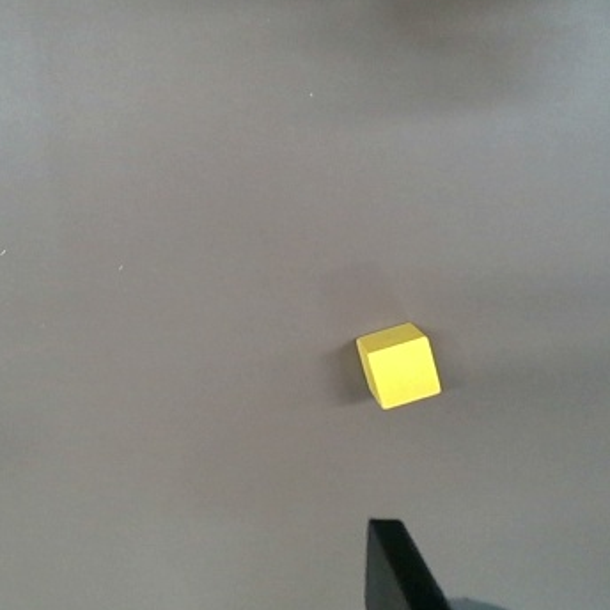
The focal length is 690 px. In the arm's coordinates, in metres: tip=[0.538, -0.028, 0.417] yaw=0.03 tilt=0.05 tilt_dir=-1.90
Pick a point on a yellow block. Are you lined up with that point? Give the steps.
Yellow block: at (396, 355)
Where the gripper would land: (208, 276)
Gap right in the picture ≈ 0.150 m
Gap up in the picture ≈ -0.059 m
Picture right, in the arm's axes = (cos(yaw), sin(yaw)) = (cos(0.03), sin(0.03)) = (1.000, 0.030)
Picture up, in the arm's axes = (-sin(yaw), cos(yaw)) = (-0.030, 1.000)
Move = gap right × picture right + gap up × picture up = 0.150 × (1.000, 0.030) + (-0.059) × (-0.030, 1.000) = (0.152, -0.054) m
Goal = tip + move = (0.538, -0.028) + (0.152, -0.054) = (0.690, -0.082) m
Length of the move = √(0.152² + (-0.054)²) = 0.161 m
Lined up (within 0.02 m)? 0.161 ≥ 0.02, so no
